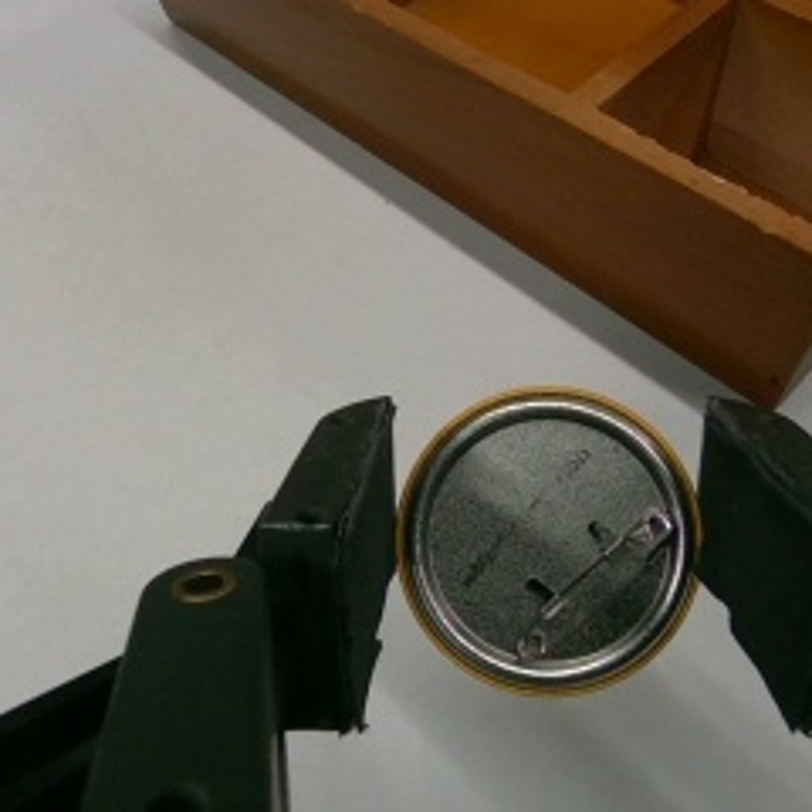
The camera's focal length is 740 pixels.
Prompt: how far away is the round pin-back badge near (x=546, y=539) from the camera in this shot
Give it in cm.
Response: Approximately 9.1cm.

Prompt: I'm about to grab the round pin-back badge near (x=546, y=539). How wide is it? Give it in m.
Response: roughly 0.036m

